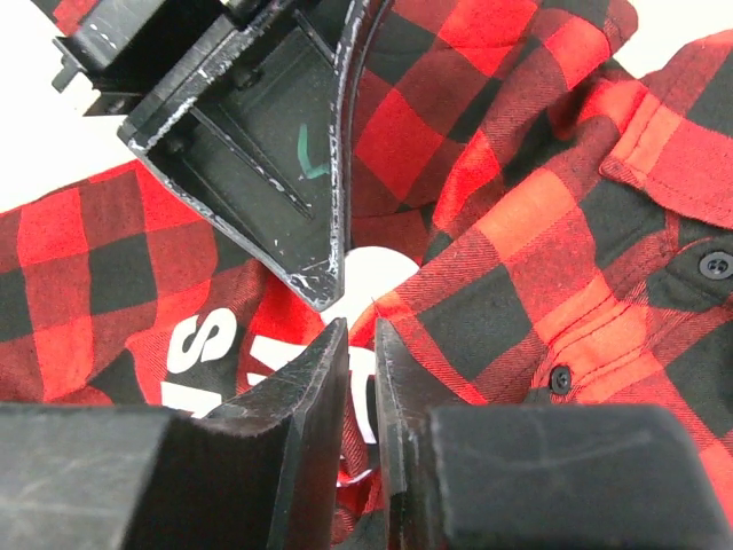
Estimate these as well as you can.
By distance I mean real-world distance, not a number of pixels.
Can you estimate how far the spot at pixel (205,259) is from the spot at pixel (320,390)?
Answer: 17.8 centimeters
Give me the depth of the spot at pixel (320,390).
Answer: 8.8 centimeters
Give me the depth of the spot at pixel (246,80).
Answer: 13.6 centimeters
